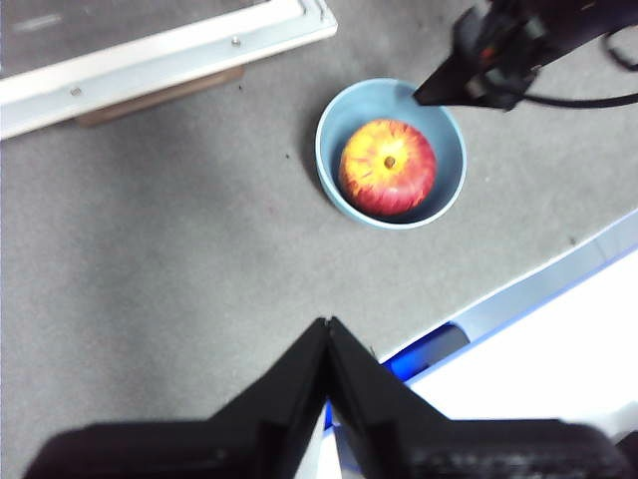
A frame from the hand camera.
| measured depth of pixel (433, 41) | 44 cm |
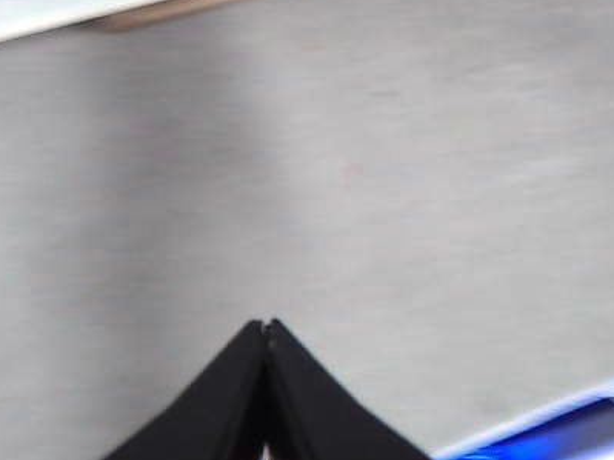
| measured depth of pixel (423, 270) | 37 cm |
